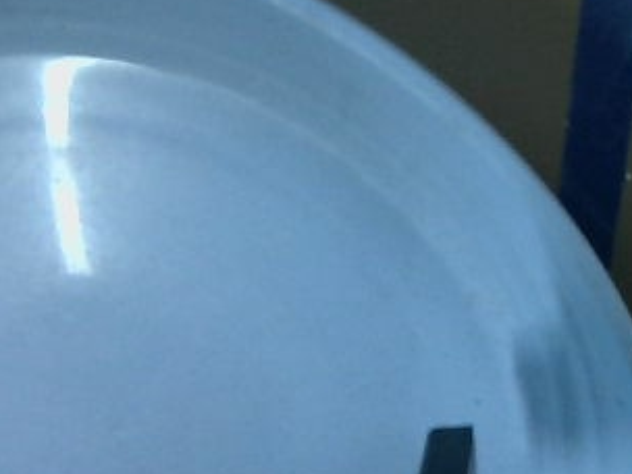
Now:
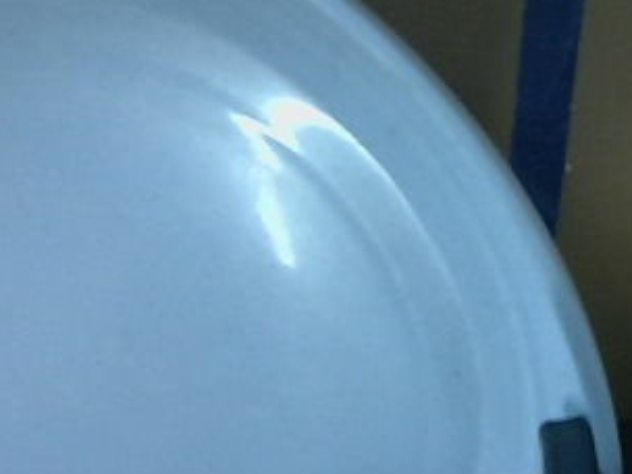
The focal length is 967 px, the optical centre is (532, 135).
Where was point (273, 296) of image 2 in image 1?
[292, 324]
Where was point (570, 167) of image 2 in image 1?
[631, 176]
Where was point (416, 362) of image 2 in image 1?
[453, 399]
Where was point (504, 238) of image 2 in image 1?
[559, 256]
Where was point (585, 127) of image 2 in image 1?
out of view
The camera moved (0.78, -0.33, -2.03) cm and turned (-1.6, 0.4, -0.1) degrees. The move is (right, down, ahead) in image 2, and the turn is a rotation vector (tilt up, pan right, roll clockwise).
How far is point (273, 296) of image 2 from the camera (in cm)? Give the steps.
In image 1: (292, 324)
Lens distortion: small
Corrected for the turn = (292, 324) rotated by (1.6, -0.4, 0.1) degrees = (286, 296)
Parallax in x = 286 - 273 = 13 px
Pixels from centre = 286 - 532 = -246 px
Depth = (focal length * move right - pixels from centre * move ahead) / parallax = (967 * 0.78 - (-246) * (-2.03)) / 13 = (754.26 - 499.38) / 13 = 254.88 / 13 = 19.6 cm
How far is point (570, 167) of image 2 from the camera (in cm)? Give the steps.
In image 1: (631, 176)
Lens distortion: small
Corrected for the turn = (631, 176) rotated by (1.6, -0.4, 0.1) degrees = (624, 149)
Parallax in x = 624 - 570 = 54 px
Pixels from centre = 624 - 532 = 92 px
Depth = (focal length * move right - pixels from centre * move ahead) / parallax = (967 * 0.78 - 92 * (-2.03)) / 54 = (754.26 - (-186.76)) / 54 = 941.02 / 54 = 17.4 cm
